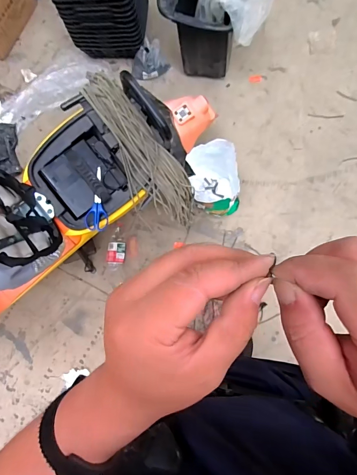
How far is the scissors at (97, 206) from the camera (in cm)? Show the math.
Edges: (99, 166), (92, 231)
Actual size parallel to the image plane ≈ 17.6 cm
Size in pixels = √((99 - 92)² + (231 - 166)²) = 65 px
Focal length ≈ 320 px
Depth = focal length · actual size / size in pixels = 320 · 17.6 / 65 = 86.6 cm
